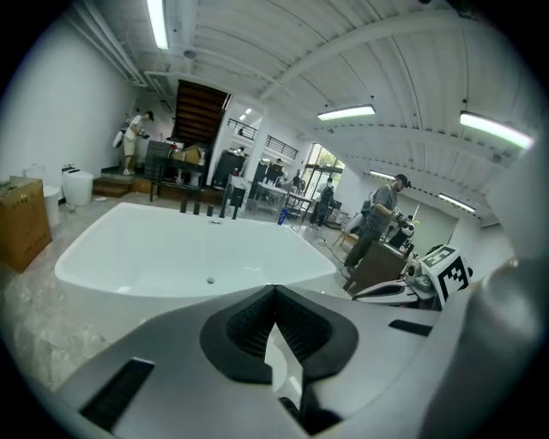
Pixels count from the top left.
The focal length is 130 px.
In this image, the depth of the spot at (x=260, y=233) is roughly 1.16 metres.
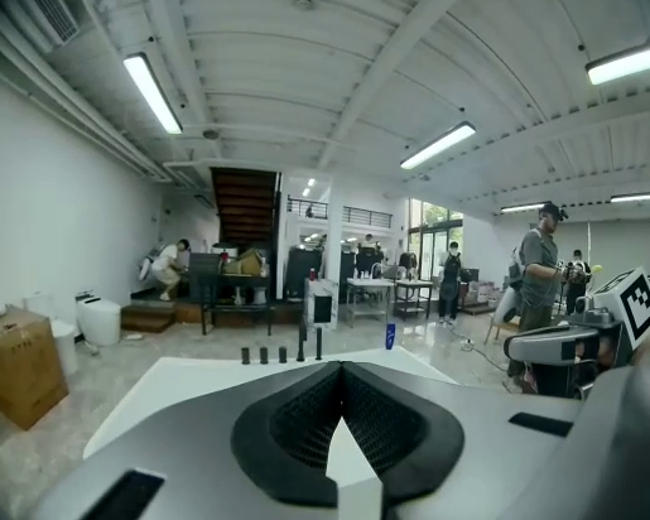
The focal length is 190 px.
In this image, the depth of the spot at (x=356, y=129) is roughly 2.38 metres.
